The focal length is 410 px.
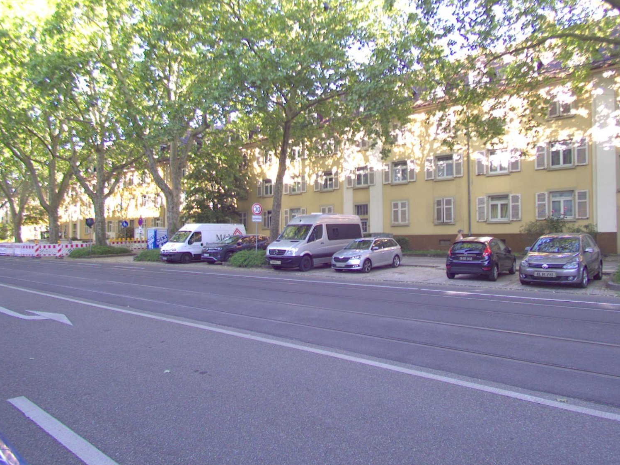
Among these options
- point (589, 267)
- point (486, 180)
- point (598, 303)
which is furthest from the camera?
point (486, 180)

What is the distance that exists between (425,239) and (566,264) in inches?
672

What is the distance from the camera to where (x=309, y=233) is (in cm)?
1870

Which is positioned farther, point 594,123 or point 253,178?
point 253,178

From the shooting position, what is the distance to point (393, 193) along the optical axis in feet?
99.7

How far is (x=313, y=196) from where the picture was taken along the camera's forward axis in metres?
35.3

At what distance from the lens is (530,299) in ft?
30.4

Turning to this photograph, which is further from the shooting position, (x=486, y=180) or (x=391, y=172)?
(x=391, y=172)

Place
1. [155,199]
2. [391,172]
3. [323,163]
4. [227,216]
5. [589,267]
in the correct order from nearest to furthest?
1. [589,267]
2. [391,172]
3. [323,163]
4. [227,216]
5. [155,199]

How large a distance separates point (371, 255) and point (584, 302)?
9675 millimetres

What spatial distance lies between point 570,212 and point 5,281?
27.4 meters

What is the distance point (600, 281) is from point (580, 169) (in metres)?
12.4

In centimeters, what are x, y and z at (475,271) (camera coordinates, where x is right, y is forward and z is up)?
(559, 1385, -127)

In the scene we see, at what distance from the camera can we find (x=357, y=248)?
19.6 m

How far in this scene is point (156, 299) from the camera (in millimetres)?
9819

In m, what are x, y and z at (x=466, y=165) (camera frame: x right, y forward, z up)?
(10.33, 27.04, 4.31)

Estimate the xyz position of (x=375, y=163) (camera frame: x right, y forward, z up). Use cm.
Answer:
(502, 3129, 507)

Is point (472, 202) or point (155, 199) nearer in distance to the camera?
point (472, 202)

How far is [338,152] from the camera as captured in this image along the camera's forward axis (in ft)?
110

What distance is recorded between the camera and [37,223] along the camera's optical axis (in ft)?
221

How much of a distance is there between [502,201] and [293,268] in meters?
15.3

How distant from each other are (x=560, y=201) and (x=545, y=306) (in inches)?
744

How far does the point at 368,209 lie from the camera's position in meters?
31.7
